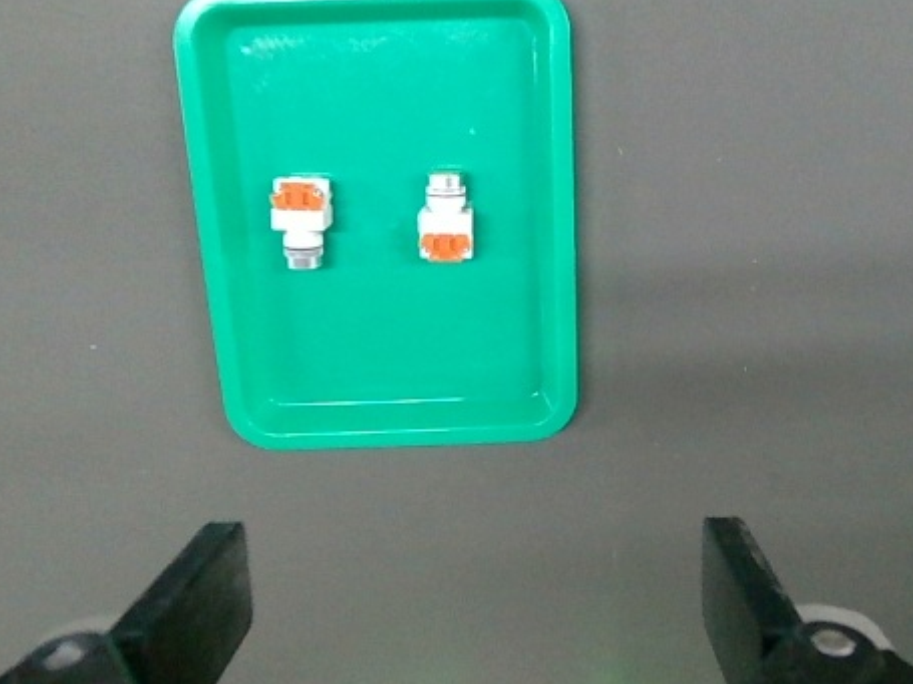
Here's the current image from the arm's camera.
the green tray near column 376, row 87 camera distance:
55.0 cm
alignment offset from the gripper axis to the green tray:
9.8 cm to the left and 16.2 cm up
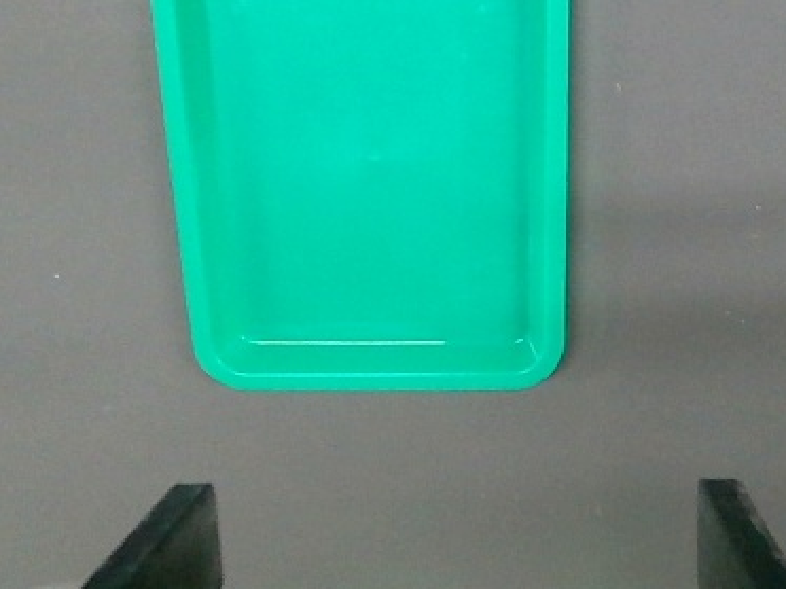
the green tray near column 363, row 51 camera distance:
55.2 cm
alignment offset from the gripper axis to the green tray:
9.1 cm to the left and 14.4 cm up
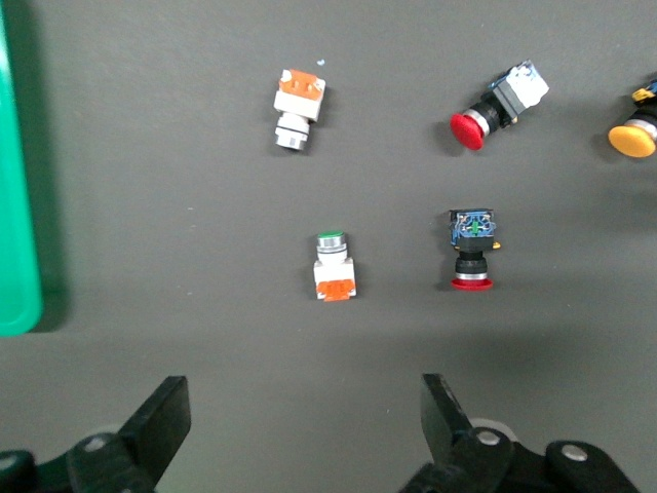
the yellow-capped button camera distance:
34.7 cm
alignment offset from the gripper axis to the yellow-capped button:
27.5 cm to the right and 14.2 cm up
